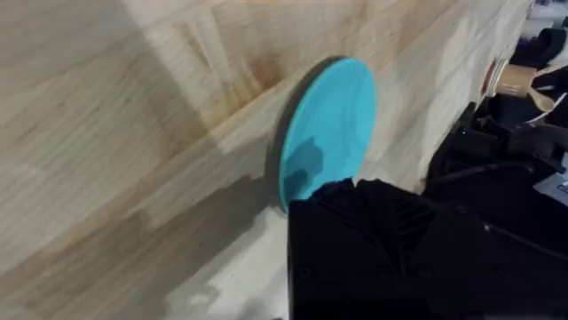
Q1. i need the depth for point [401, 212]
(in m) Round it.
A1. 0.15 m

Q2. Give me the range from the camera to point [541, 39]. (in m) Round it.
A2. 1.28 m

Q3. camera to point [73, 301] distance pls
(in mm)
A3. 121 mm

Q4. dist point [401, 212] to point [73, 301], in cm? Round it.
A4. 14 cm

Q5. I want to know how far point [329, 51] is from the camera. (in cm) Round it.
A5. 20 cm

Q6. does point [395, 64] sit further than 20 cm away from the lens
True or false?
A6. true

